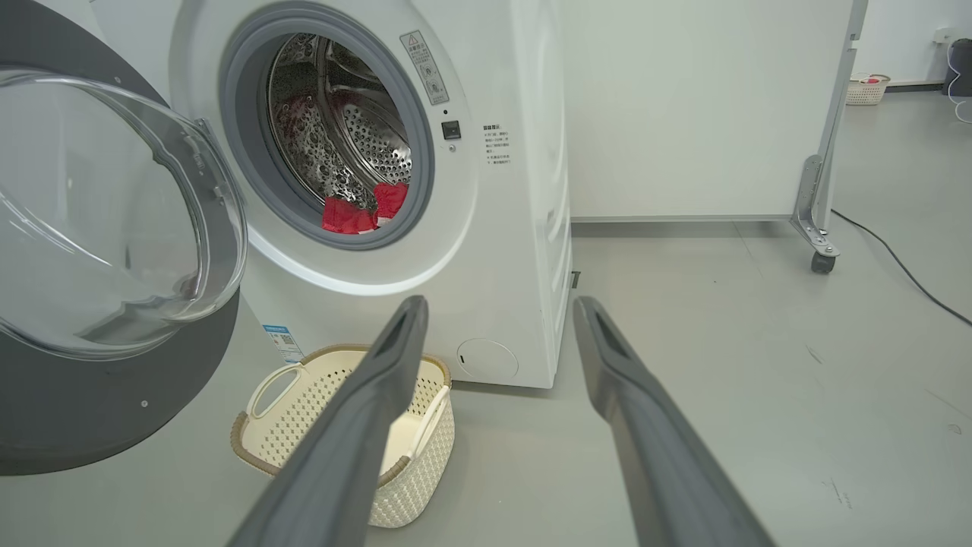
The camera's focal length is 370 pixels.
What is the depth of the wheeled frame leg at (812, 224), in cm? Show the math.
True span ≈ 24.2 cm
Opposite edges: (803, 172), (821, 273)
Span in the image = √((821 − 803)² + (273 − 172)²) = 103 px
Distance from the camera = focal length × true span ÷ span in the image = 370 × 24.2 ÷ 103 = 86.9 cm
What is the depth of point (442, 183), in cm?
49.3
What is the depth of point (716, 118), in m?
0.84
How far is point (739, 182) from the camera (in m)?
0.90
